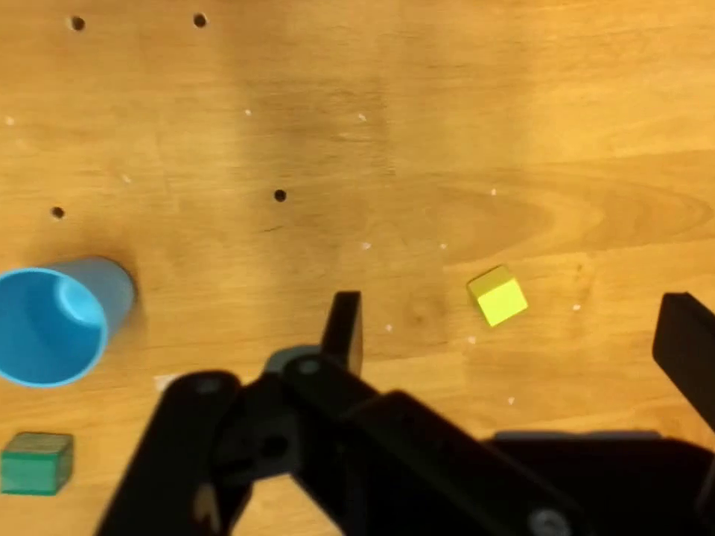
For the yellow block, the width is 1.4 in.
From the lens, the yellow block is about 17.5 in away.
